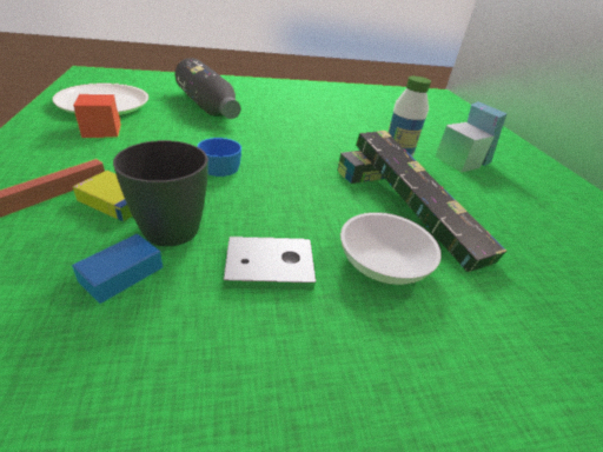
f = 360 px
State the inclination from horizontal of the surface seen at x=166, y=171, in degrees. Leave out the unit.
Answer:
82
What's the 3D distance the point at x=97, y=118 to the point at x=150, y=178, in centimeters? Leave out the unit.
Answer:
20.4
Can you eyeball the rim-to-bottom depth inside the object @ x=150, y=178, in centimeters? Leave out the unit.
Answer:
7.5
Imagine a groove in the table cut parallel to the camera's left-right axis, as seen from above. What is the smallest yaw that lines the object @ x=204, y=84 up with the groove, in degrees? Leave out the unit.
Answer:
57
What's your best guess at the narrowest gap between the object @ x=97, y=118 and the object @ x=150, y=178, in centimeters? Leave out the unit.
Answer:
19.3
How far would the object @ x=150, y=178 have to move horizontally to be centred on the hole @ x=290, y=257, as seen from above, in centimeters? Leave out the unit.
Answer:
12.5
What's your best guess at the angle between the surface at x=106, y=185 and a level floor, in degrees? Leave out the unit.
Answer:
0
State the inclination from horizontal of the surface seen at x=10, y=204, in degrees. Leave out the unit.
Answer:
90
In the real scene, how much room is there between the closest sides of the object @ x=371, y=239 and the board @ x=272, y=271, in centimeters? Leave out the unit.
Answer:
2.9
